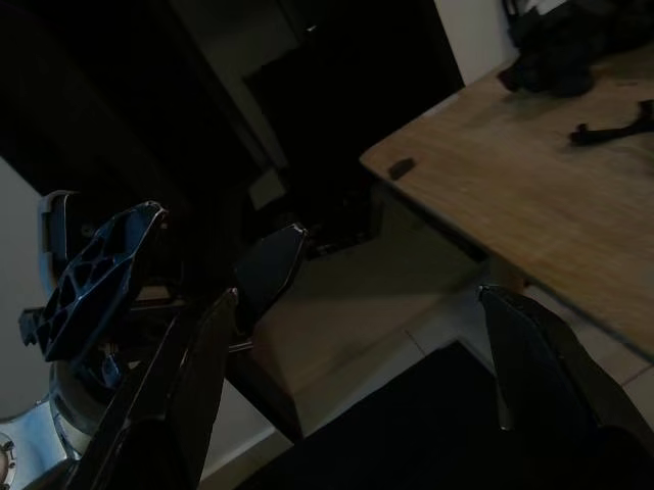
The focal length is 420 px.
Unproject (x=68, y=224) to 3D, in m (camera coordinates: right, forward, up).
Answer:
(-0.119, 0.190, 0.007)

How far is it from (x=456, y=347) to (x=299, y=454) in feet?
1.649

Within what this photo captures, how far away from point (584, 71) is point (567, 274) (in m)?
0.296

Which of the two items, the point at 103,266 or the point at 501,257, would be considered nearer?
the point at 103,266

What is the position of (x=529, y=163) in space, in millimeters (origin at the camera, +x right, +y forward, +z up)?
(200, 407, 75)

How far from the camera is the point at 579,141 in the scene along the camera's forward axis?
393 millimetres

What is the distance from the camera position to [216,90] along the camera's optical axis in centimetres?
91.8

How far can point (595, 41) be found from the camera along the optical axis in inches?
17.45

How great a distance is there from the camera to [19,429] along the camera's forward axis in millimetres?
182

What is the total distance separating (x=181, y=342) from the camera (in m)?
0.079

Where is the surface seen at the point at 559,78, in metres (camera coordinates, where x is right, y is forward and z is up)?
(0.267, 0.474, 0.187)

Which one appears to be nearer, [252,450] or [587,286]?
[587,286]

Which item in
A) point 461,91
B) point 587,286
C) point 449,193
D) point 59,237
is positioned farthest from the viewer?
point 461,91

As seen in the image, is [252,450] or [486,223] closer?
[486,223]

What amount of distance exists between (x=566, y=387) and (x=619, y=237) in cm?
27.9

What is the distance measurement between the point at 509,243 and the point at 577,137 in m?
0.149

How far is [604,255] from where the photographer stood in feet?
0.939

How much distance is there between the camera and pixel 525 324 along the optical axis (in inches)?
3.31

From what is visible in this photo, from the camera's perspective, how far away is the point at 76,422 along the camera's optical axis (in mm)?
173

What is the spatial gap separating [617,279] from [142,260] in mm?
284

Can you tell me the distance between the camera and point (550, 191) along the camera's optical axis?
364 millimetres

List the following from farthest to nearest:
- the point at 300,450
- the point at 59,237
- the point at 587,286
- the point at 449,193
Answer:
the point at 300,450 → the point at 449,193 → the point at 587,286 → the point at 59,237

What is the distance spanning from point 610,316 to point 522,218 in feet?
0.400
